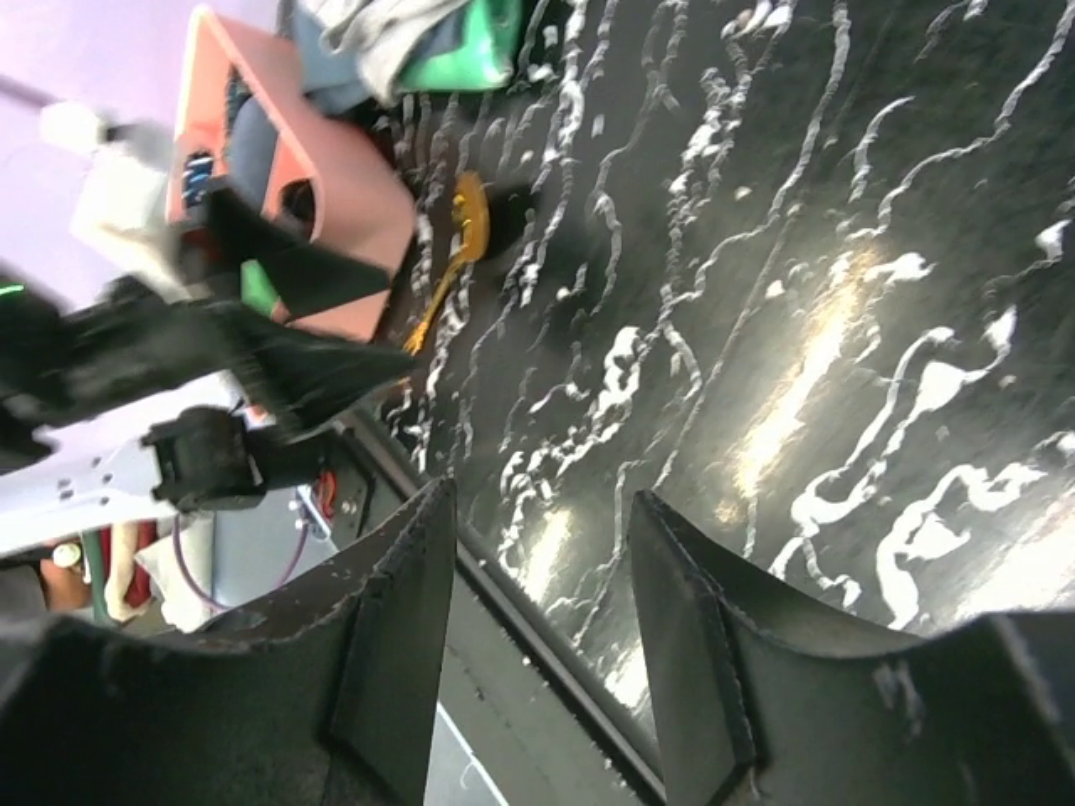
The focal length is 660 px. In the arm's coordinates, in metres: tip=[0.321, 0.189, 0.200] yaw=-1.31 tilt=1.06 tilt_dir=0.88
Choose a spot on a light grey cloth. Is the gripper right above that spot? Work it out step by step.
Light grey cloth: pixel (378, 32)
Where the gripper would land: (859, 429)
Gap right in the image: about -0.279 m
Gap up in the image: about 0.240 m
Image right, in the arm's axes = (cos(yaw), sin(yaw)) = (cos(-1.31), sin(-1.31)) = (0.258, -0.966)
Image up, in the arm's axes = (-sin(yaw), cos(yaw)) = (0.966, 0.258)
Move = gap right * image right + gap up * image up = -0.279 * (0.258, -0.966) + 0.240 * (0.966, 0.258) = (0.160, 0.331) m
New position = tip + move = (0.321, 0.189) + (0.160, 0.331) = (0.481, 0.520) m
Distance to move = sqrt(0.160^2 + 0.331^2) = 0.368 m
Lined up (within 0.02 m)? 0.368 >= 0.02, so no
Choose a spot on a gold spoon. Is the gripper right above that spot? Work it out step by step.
Gold spoon: pixel (467, 202)
Where the gripper would land: (859, 429)
Gap right in the image: about -0.231 m
Gap up in the image: about 0.129 m
Image right, in the arm's axes = (cos(yaw), sin(yaw)) = (cos(-1.31), sin(-1.31)) = (0.258, -0.966)
Image up, in the arm's axes = (-sin(yaw), cos(yaw)) = (0.966, 0.258)
Move = gap right * image right + gap up * image up = -0.231 * (0.258, -0.966) + 0.129 * (0.966, 0.258) = (0.065, 0.256) m
New position = tip + move = (0.321, 0.189) + (0.065, 0.256) = (0.386, 0.445) m
Distance to move = sqrt(0.065^2 + 0.256^2) = 0.264 m
Lined up (within 0.02 m)? 0.264 >= 0.02, so no
